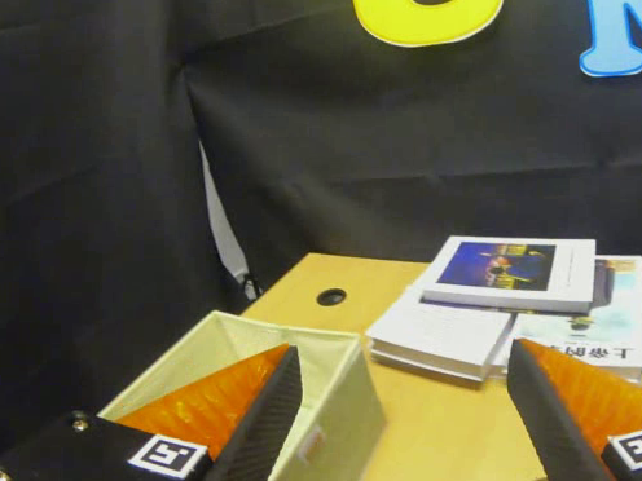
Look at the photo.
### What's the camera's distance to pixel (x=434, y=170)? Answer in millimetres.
Roughly 759 millimetres

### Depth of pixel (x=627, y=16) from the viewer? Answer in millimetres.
Roughly 437 millimetres

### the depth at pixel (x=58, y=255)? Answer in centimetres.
Roughly 78.1 centimetres

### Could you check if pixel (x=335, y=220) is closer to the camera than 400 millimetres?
Nope

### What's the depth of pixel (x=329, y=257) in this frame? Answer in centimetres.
Roughly 93.1 centimetres

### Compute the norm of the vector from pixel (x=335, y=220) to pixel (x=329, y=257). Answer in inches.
Roughly 3.8 inches

